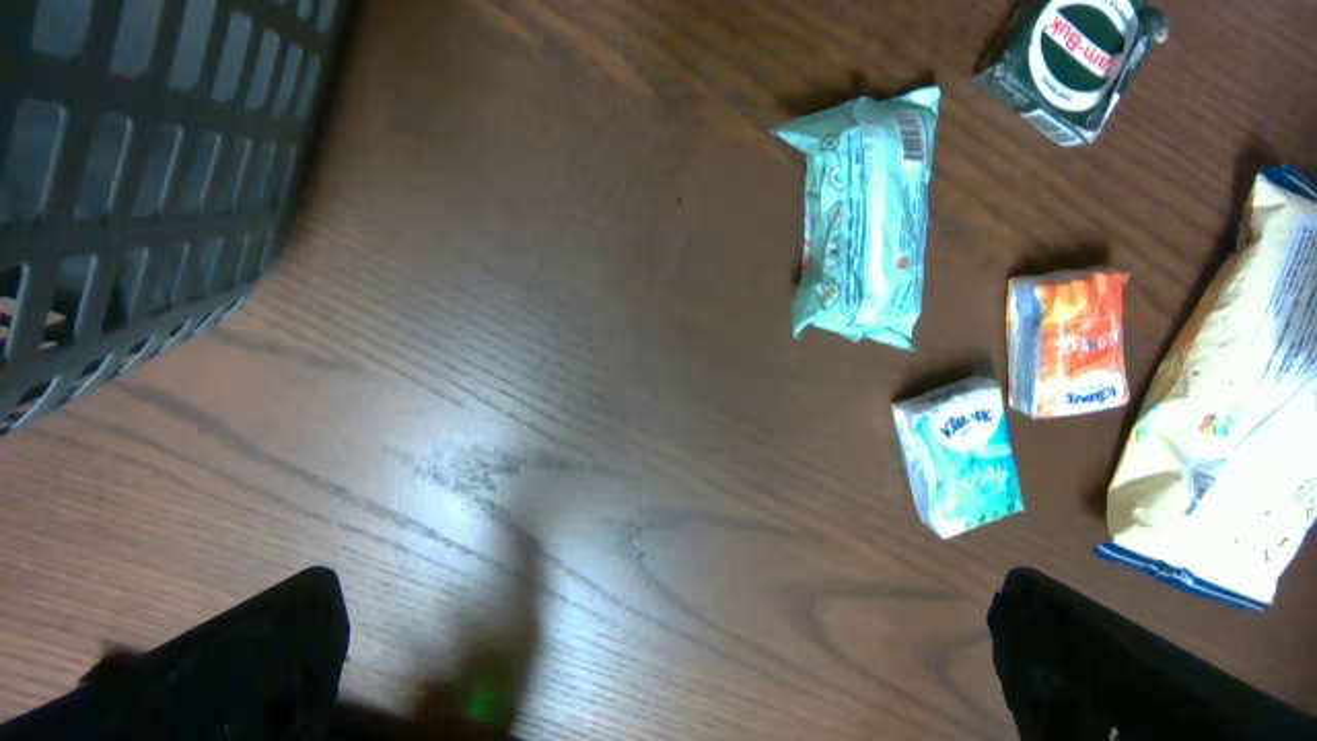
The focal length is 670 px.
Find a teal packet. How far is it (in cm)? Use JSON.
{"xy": [867, 140], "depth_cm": 30.0}
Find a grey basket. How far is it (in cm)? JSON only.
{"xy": [161, 91], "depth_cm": 16.9}
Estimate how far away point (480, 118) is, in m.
0.318
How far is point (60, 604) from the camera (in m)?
0.355
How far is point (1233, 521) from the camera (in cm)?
37.5
